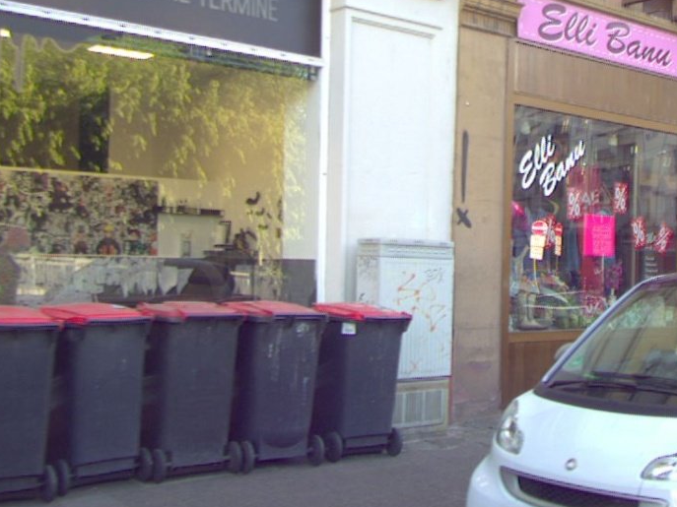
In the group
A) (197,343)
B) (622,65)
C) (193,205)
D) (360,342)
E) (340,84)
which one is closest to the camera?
(197,343)

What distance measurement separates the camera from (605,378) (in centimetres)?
450

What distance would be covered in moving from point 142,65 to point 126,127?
4.79ft

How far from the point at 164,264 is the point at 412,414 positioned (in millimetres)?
3823

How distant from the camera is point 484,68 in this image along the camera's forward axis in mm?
8518

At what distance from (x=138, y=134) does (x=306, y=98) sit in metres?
4.65

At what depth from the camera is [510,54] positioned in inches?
342

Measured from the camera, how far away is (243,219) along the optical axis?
10412 mm

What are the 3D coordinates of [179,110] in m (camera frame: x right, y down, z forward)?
(-1.84, -1.60, 11.66)

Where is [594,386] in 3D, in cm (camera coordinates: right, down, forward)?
(120, 60, 448)

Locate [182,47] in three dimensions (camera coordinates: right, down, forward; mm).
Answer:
(-1116, -1424, 7190)

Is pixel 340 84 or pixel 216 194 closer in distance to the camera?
pixel 340 84

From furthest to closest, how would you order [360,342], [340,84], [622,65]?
[622,65] → [340,84] → [360,342]

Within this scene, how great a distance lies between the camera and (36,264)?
9.65 m

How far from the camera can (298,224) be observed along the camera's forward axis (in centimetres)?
812

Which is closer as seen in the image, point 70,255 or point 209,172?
point 70,255

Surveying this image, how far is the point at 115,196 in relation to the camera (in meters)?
10.1

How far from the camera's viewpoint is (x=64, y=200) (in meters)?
9.75

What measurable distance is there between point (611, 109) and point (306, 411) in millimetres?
4765

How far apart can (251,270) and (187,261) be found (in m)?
0.83

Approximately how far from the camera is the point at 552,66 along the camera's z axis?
9.01 m

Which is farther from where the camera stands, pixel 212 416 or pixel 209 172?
pixel 209 172

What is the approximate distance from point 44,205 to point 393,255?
3924mm
